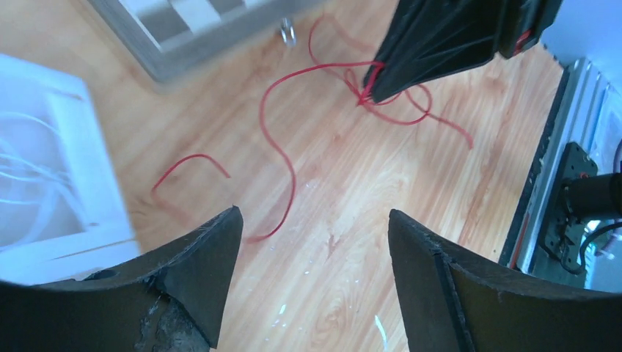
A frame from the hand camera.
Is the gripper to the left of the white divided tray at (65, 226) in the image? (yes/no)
no
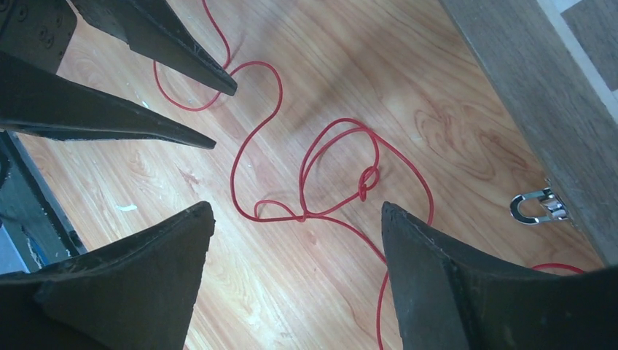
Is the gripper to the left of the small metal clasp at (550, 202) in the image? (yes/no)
yes
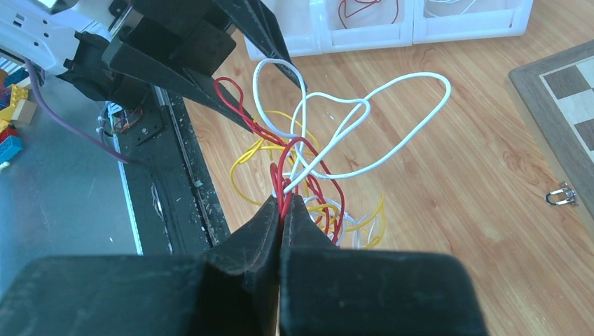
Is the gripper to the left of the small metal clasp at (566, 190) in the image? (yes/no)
yes
